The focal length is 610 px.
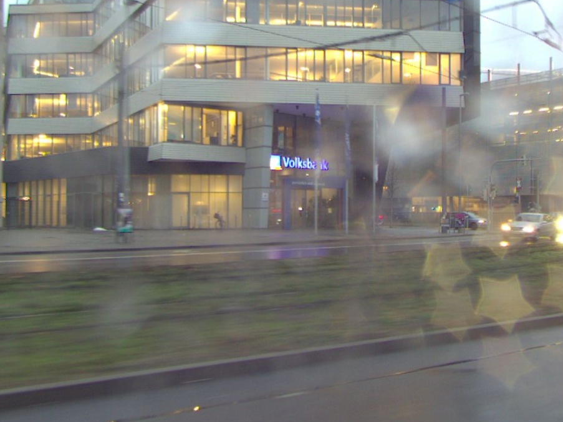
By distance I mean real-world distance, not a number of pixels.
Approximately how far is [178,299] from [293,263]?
6.21 m

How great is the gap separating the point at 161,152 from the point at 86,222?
330 inches

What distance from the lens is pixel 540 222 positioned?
33.5 m

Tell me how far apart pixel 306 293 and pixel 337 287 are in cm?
75

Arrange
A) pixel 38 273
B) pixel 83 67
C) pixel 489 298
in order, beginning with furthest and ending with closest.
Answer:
pixel 83 67, pixel 38 273, pixel 489 298

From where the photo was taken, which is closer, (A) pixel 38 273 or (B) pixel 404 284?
(B) pixel 404 284

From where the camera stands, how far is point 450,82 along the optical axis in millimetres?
43012

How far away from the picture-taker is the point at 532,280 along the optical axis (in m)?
11.5

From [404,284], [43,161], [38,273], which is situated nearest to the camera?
[404,284]

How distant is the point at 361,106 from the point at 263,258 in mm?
30762

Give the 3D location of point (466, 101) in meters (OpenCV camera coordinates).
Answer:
(12.71, -7.30, 42.61)

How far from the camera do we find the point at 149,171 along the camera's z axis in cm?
4293

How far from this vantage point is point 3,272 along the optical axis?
12400 millimetres

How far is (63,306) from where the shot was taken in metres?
8.66

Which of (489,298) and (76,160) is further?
(76,160)

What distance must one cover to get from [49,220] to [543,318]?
40.9 metres

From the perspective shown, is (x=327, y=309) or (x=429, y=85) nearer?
(x=327, y=309)

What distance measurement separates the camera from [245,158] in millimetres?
43441

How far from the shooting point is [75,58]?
62031 millimetres

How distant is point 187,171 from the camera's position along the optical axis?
43.3 meters

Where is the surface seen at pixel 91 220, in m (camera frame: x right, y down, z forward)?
(-13.72, 0.64, 43.98)

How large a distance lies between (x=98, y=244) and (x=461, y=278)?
480 inches

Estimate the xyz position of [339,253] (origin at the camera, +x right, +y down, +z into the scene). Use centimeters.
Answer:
(172, 122, 1834)
